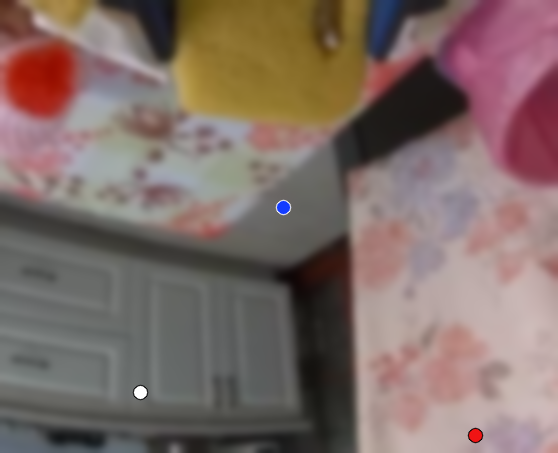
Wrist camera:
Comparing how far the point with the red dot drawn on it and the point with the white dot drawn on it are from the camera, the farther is the point with the white dot drawn on it.
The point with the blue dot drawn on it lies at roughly 180 centimetres from the camera.
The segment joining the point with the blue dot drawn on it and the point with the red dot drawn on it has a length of 133 centimetres.
